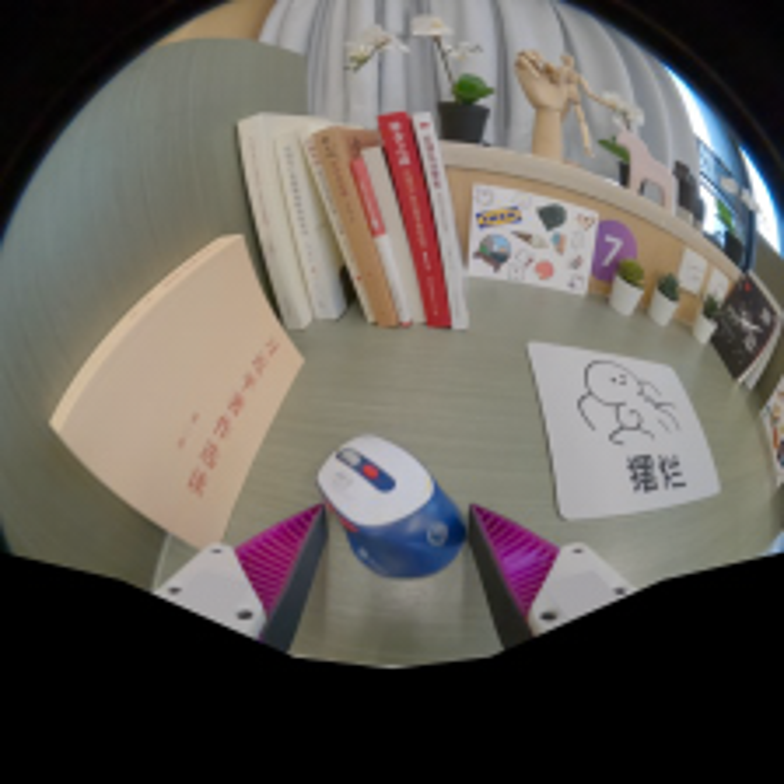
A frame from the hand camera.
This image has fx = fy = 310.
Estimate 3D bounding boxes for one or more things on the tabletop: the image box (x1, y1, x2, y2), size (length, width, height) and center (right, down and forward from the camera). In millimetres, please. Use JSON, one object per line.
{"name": "blue and white computer mouse", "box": [318, 434, 466, 578], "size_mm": [98, 62, 41], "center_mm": [-3, 75, 183]}

